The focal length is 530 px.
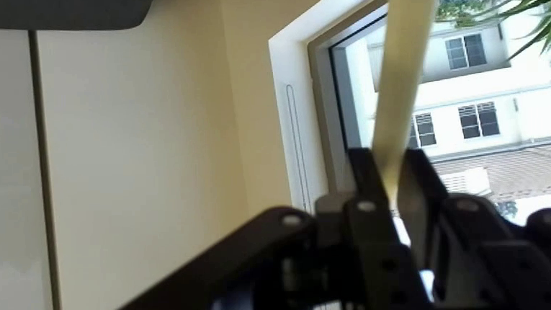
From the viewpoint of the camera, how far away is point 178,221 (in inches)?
63.31

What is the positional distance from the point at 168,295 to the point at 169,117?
1.59m

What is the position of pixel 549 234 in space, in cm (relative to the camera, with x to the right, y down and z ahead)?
(6.0, 1.7, 11.6)

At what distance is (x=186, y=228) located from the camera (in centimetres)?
161.5

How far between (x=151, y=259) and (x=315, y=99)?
0.67m

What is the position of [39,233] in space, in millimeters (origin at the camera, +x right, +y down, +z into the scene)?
(-631, 210, 1448)

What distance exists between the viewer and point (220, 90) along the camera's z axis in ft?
5.72

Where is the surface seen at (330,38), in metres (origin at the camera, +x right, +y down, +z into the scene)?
(0.163, -0.346, 1.545)

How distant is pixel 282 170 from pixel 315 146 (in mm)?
120

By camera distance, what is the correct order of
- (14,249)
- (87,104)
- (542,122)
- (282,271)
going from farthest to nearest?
(542,122), (87,104), (14,249), (282,271)

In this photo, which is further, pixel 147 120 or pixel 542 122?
pixel 542 122

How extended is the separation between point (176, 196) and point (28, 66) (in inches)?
22.10

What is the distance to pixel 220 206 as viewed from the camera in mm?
1670

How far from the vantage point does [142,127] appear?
1613 millimetres

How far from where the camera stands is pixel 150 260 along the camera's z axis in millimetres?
1555

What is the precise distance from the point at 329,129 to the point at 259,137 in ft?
0.73

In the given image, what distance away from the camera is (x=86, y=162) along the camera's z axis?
1528 mm

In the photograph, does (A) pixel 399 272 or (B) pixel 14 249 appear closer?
(A) pixel 399 272

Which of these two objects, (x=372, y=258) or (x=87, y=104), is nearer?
(x=372, y=258)

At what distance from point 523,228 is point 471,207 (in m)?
0.01

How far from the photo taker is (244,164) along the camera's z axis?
67.15 inches

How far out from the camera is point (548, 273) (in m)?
0.10

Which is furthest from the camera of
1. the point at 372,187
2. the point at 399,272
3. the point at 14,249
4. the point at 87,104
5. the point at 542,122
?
the point at 542,122
